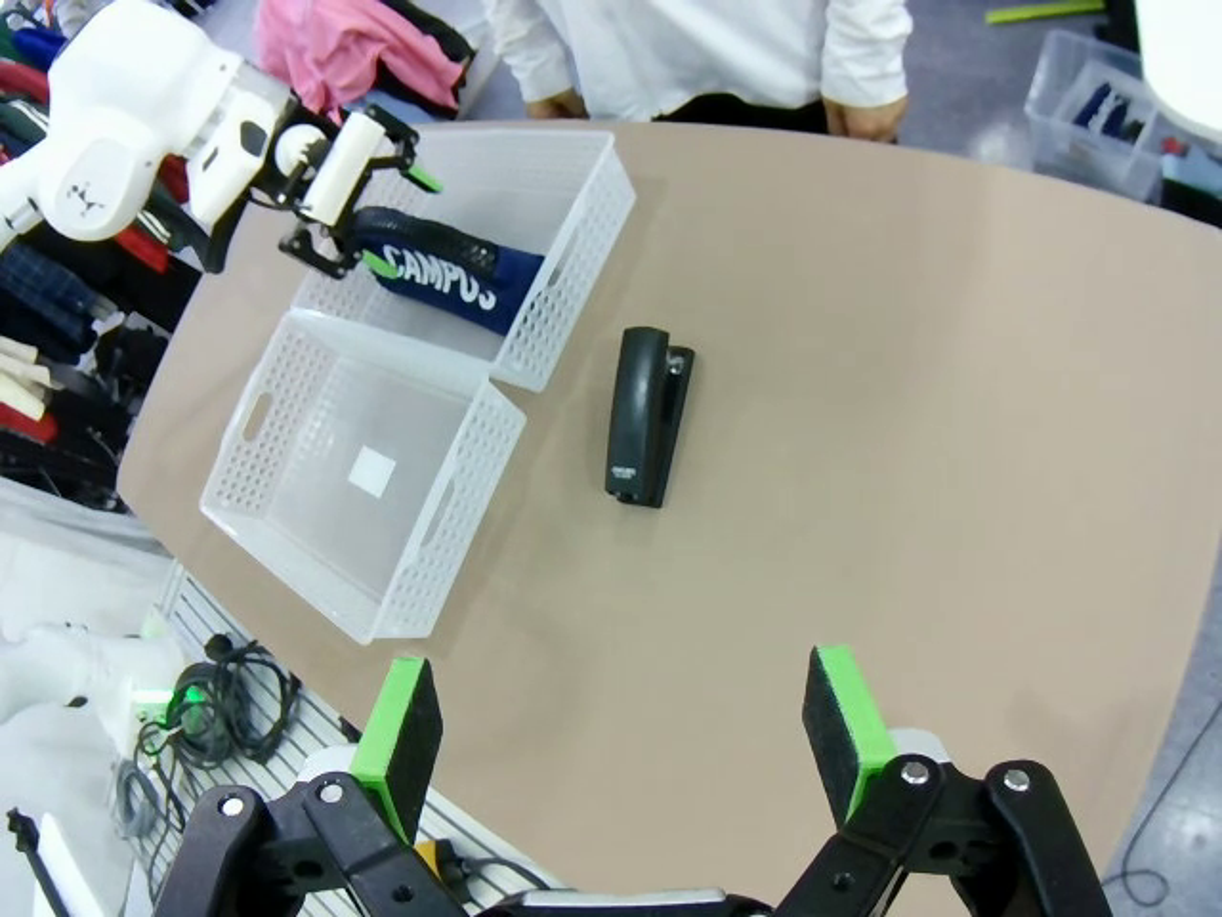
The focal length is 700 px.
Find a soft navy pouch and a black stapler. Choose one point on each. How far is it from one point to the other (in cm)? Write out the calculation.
Soft navy pouch: at (478, 277), depth ≈ 52.9 cm
Black stapler: at (655, 371), depth ≈ 44.9 cm
Difference across the image ≈ 16.0 cm
Depth difference = 52.9 - 44.9 = 8.0 cm
Straight-line distance = √(difference across the image² + depth difference²) = √(16.0² + 8.0²) = 17.9 cm
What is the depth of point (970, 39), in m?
1.463
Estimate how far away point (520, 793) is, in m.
0.455
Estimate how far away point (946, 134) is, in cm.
142.7
